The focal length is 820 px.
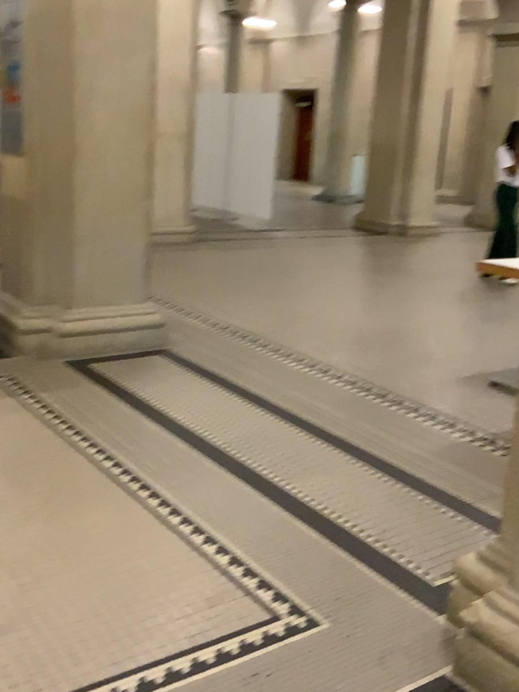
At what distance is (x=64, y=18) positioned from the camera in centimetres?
459

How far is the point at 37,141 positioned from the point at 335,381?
231cm

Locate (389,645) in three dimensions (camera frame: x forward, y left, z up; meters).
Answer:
(2.36, -0.37, -0.85)

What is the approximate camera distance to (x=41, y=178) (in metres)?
4.93

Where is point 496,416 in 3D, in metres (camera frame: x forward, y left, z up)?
(4.33, -1.25, -0.37)

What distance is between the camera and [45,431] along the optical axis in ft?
12.3

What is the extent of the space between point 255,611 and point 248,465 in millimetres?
1068

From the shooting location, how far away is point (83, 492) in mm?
3172

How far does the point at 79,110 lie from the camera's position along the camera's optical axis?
15.2 ft

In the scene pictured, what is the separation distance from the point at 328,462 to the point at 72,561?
1322 mm

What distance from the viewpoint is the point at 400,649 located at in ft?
7.70

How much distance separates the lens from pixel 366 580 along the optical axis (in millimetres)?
2696

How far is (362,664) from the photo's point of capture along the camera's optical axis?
227 cm

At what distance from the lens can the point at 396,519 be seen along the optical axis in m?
3.12

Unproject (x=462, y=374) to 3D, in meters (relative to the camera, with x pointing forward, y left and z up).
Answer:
(4.86, -1.20, -0.17)
